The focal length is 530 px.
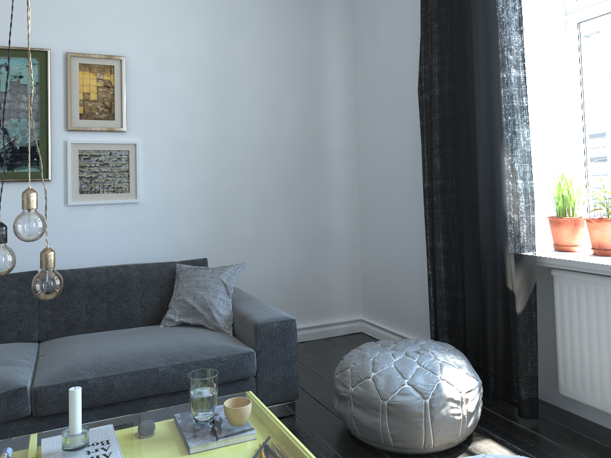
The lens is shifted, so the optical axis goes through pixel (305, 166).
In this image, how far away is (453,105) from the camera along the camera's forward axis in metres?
2.93

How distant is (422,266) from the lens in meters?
3.42

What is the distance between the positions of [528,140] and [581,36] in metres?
0.85

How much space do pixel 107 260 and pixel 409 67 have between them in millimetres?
2341

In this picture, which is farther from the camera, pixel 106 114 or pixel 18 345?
pixel 106 114

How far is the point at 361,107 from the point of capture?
4.11 metres

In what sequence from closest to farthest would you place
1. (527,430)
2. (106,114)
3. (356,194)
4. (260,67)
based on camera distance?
1. (527,430)
2. (106,114)
3. (260,67)
4. (356,194)

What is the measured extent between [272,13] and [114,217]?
1.86 metres

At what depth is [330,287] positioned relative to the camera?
13.2 ft

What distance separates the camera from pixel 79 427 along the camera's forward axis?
4.96ft

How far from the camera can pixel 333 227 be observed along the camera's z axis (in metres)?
4.05

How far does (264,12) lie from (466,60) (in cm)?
168

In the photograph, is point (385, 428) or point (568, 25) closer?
point (385, 428)

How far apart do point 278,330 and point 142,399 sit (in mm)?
681

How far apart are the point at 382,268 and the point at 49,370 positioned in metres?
2.30

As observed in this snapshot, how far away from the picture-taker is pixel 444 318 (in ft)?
9.81

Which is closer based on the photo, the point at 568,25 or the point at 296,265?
the point at 568,25

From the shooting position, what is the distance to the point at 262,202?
3816 millimetres

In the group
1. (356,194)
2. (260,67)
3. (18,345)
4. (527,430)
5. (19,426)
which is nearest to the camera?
(19,426)

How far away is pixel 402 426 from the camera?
2.15 m

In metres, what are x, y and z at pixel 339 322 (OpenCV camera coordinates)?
(0.26, 1.19, 4.00)

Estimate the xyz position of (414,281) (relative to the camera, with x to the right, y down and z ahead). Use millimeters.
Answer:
(729, 765, 3498)

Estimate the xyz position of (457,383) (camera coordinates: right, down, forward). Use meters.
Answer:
(0.64, 0.92, 2.22)
